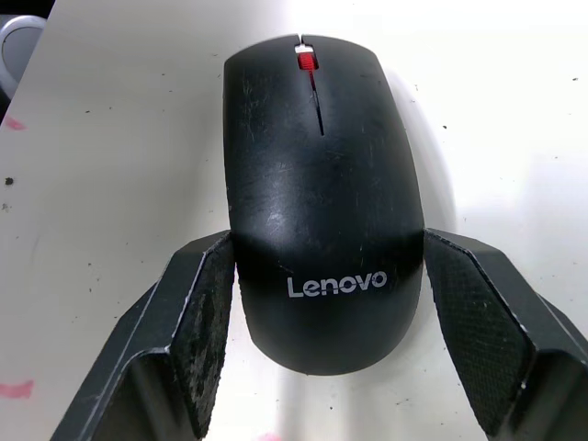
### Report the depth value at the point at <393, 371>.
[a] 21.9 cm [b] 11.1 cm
b

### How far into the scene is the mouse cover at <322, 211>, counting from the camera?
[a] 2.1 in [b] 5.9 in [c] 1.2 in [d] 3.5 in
d

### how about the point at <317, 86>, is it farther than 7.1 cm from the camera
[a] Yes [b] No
a

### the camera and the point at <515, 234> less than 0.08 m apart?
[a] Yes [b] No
b

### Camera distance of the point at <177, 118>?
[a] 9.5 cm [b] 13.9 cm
b

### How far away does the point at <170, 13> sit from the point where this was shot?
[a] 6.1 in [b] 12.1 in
a

